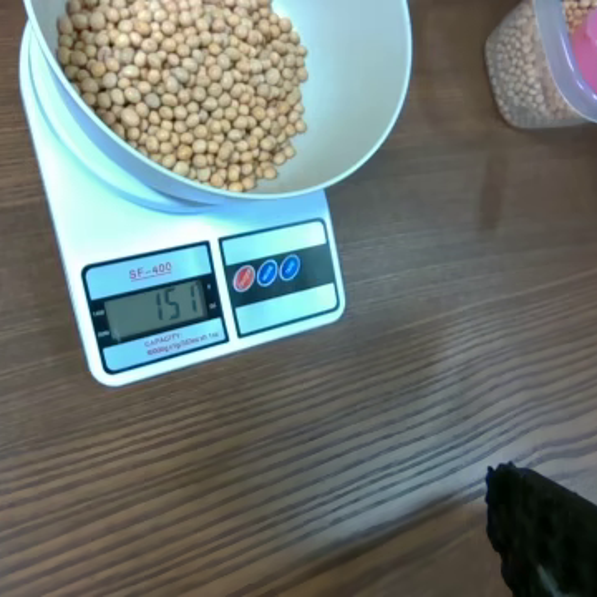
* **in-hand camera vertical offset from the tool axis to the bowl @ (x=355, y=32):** 0.074 m up
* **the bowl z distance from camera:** 0.269 m
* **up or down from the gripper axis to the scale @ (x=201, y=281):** down
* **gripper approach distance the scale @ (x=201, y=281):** 0.190 m
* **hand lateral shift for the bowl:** 0.052 m to the right
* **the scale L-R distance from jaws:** 0.027 m to the left
